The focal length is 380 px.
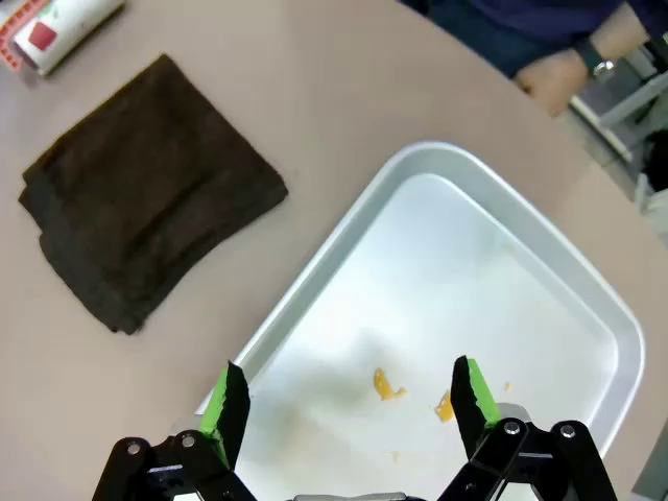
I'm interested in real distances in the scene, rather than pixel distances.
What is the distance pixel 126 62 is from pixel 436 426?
0.382 metres

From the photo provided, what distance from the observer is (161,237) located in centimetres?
23.1

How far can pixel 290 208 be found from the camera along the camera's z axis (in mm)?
261

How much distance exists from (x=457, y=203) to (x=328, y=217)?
99 mm

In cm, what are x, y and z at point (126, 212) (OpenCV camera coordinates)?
(-13.9, -3.0, 22.9)

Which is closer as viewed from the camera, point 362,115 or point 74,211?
point 74,211

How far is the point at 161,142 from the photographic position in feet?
0.798

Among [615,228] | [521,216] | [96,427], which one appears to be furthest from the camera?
[615,228]

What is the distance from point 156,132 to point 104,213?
0.069 metres

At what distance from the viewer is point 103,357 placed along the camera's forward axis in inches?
8.91

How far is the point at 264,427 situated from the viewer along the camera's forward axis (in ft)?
0.758

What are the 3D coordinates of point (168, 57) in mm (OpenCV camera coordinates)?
(-133, -161, 258)

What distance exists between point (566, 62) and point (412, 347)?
380 mm

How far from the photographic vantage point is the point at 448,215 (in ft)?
0.900

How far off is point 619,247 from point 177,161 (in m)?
0.392

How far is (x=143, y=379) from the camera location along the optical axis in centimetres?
22.8

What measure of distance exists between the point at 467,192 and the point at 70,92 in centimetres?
34.3

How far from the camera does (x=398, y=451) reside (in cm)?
24.2

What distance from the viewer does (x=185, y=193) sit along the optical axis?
0.778 feet

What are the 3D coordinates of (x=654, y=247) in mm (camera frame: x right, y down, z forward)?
(347, -11, 308)

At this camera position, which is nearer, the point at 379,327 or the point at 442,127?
the point at 379,327

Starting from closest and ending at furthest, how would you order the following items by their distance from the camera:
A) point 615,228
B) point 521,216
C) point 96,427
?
point 96,427, point 521,216, point 615,228
